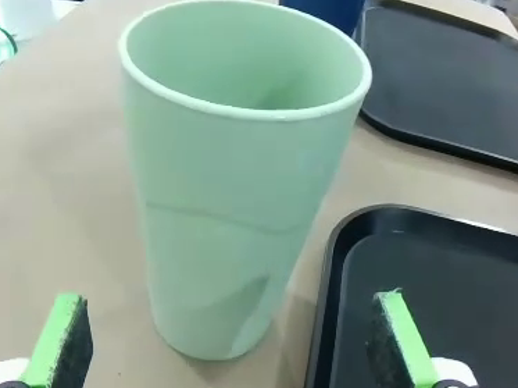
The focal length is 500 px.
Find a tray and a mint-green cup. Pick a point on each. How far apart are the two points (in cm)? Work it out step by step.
Tray: at (492, 294), depth ~ 29.8 cm
Mint-green cup: at (246, 92), depth ~ 22.5 cm
Offset across the image ~ 20.1 cm
Depth offset = 29.8 - 22.5 = 7.3 cm
Straight-line distance = sqrt(offset across the image**2 + depth offset**2) = sqrt(20.1**2 + 7.3**2) = 21.4 cm
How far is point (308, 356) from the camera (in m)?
0.247
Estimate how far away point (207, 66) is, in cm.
21.6
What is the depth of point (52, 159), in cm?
35.5
